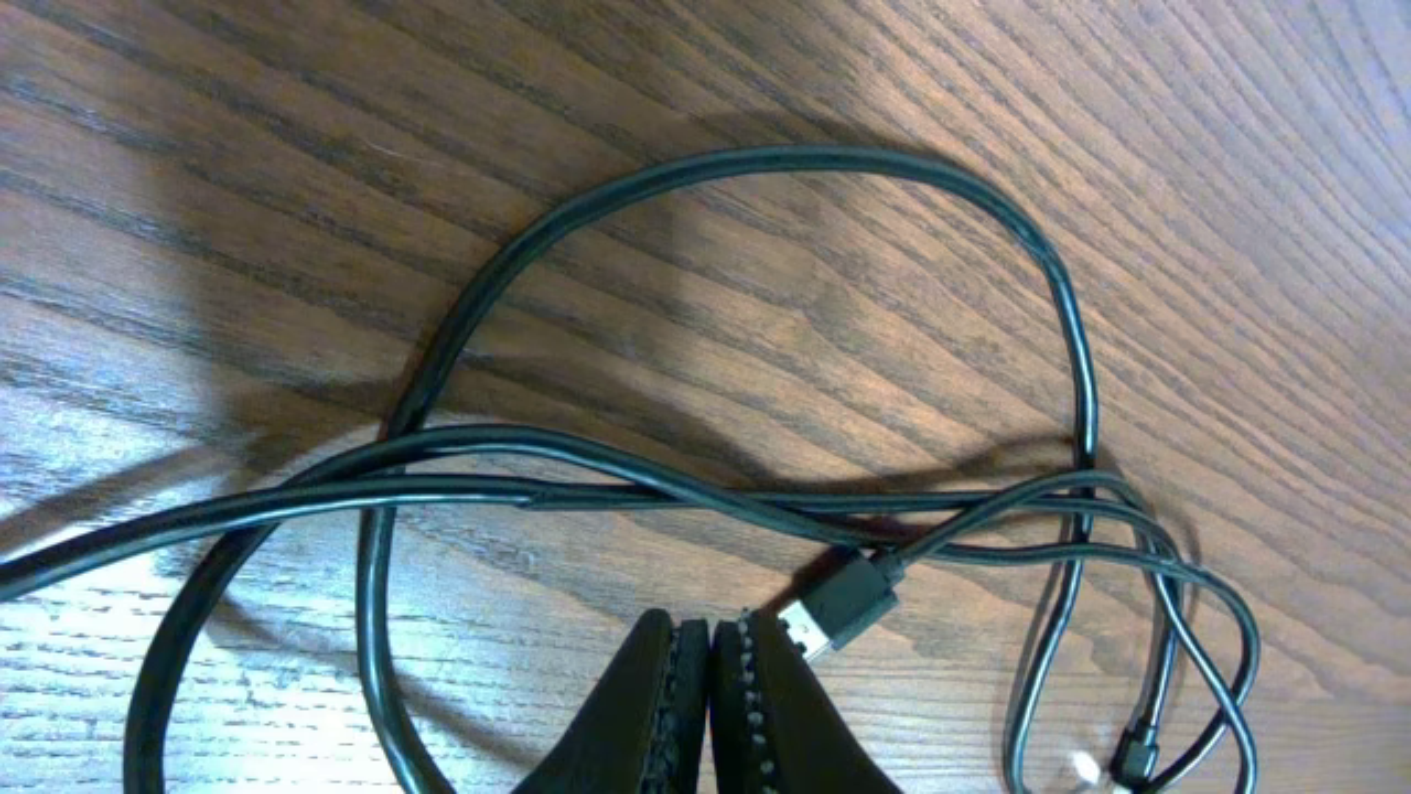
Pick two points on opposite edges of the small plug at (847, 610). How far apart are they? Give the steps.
True span ~ 1.4 cm
Edges: (823, 580), (863, 630)
Span in the image = sqrt((863 - 823)**2 + (630 - 580)**2) = 64 px
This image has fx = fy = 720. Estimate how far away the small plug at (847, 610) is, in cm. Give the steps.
Distance = focal length * true span / span in the image = 720 * 1.4 / 64 = 15.7 cm
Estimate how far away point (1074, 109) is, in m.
0.159
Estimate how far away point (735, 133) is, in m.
0.125
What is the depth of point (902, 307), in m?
0.152
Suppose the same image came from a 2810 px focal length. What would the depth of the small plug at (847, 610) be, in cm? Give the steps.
Distance = focal length * true span / span in the image = 2810 * 1.4 / 64 = 61.5 cm
